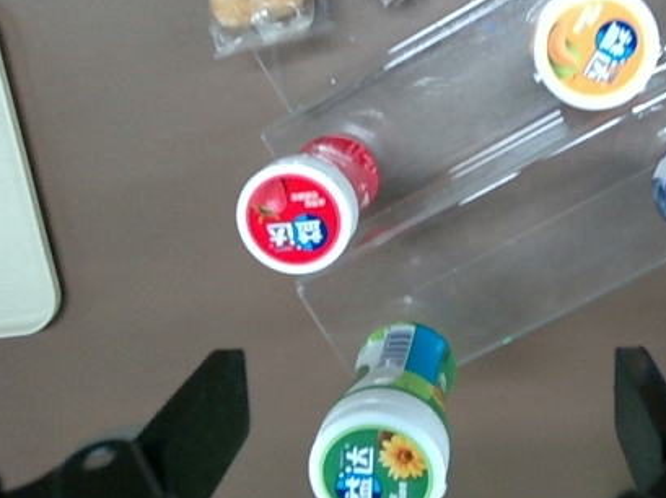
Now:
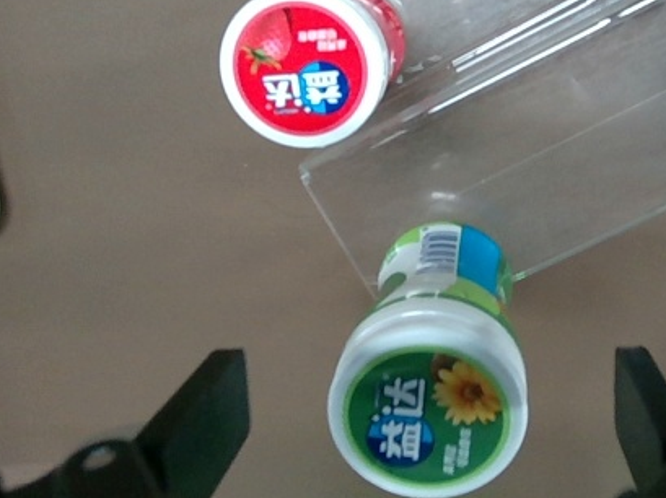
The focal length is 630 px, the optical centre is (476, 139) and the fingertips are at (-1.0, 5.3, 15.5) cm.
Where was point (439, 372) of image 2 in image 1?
[383, 443]
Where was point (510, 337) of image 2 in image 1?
[437, 416]
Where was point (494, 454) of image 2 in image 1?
out of view
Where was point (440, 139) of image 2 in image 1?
[400, 257]
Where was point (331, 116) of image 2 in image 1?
[315, 251]
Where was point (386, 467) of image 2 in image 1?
out of view
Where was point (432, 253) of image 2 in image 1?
[390, 349]
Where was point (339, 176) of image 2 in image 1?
[325, 288]
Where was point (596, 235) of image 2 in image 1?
[521, 328]
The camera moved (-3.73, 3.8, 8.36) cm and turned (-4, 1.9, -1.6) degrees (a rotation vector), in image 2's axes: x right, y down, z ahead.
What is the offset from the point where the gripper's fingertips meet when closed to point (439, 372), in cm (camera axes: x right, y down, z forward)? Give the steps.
Same point in image 1: (383, 443)
Lens distortion: small
Corrected for the turn = (383, 443) rotated by (4, -1.9, 1.6) degrees = (357, 389)
Shift in x = 357 - 439 = -82 px
Pixels from centre = 357 - 476 = -119 px
Depth = (focal length × move right - pixels from centre × move ahead) / shift = (630 × (-3.73) - (-119) × 8.36) / (-82) = (-2349.9 - (-994.84)) / (-82) = -1355.06 / (-82) = 16.5 cm
Right of the camera = (x - centre x) × depth / focal length = (439 - 476) × 16.5 / 630 = -1.0 cm
Down from the camera = (y - centre y) × depth / focal length = (372 - 139) × 16.5 / 630 = 6.1 cm
Offset = (right, down, depth) - fingertips = (-1.0, 6.1, 16.5) - (-1.0, 5.3, 15.5) = (0.0, 0.8, 1.0) cm
Between the fingers? maybe
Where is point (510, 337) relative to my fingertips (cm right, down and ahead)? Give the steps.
Same point in image 1: (437, 416)
Lens distortion: small
Corrected for the turn = (437, 416) rotated by (4, -1.9, 1.6) degrees = (410, 364)
Shift in x = 410 - 510 = -100 px
Pixels from centre = 410 - 476 = -66 px
Depth = (focal length × move right - pixels from centre × move ahead) / shift = (630 × (-3.73) - (-66) × 8.36) / (-100) = (-2349.9 - (-551.76)) / (-100) = -1798.14 / (-100) = 18.0 cm
Right of the camera = (x - centre x) × depth / focal length = (510 - 476) × 18.0 / 630 = 1.0 cm
Down from the camera = (y - centre y) × depth / focal length = (337 - 139) × 18.0 / 630 = 5.7 cm
Offset = (right, down, depth) - fingertips = (1.0, 5.7, 18.0) - (-1.0, 5.3, 15.5) = (2.0, 0.4, 2.5) cm
Between the fingers? no
